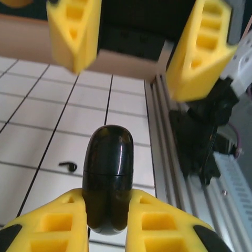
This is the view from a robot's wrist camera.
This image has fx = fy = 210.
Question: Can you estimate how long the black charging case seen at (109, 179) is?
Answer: roughly 4.3 cm

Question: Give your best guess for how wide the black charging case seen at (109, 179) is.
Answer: roughly 1.9 cm

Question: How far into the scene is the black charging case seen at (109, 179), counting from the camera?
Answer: roughly 7.6 cm

